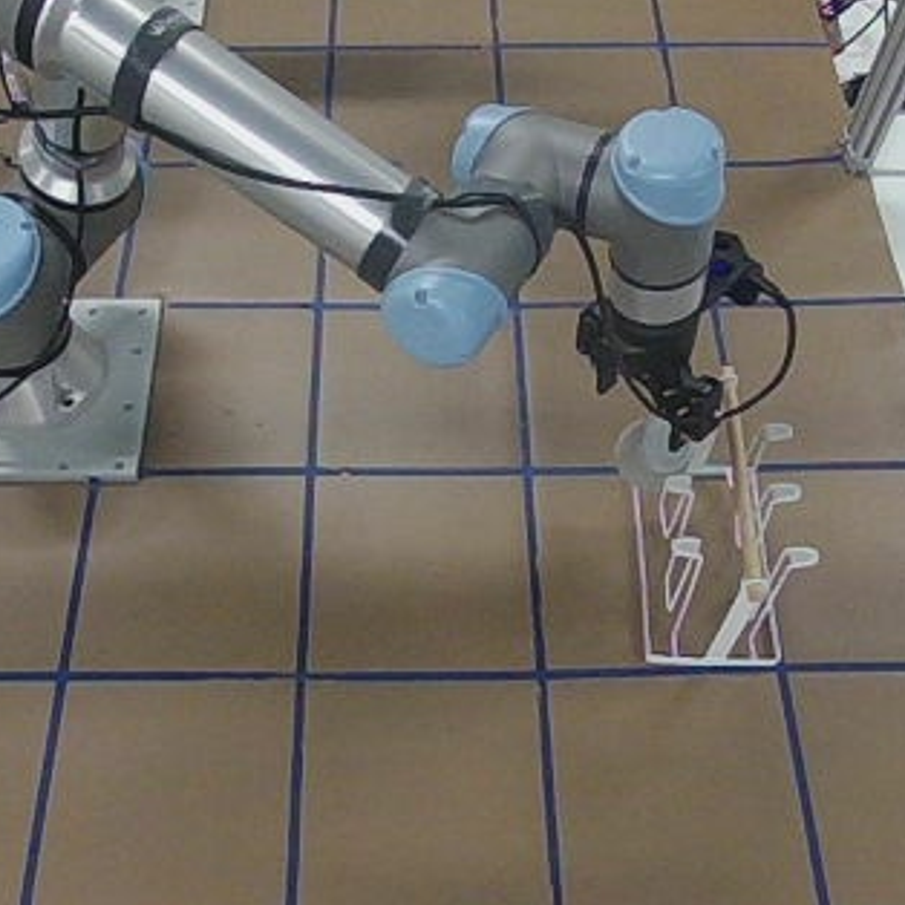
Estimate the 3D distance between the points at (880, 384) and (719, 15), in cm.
68.5
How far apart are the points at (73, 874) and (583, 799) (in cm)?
47.4
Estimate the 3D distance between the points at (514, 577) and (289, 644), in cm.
24.2
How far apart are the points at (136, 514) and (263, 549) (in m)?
0.147
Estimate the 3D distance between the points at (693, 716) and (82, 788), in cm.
58.9
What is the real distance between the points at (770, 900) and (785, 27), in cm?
124.1
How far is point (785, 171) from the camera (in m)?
1.397
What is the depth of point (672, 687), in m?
1.053
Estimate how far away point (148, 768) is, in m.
1.015
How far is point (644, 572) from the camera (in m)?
1.106
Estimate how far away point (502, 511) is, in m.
1.150
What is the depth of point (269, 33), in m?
1.555
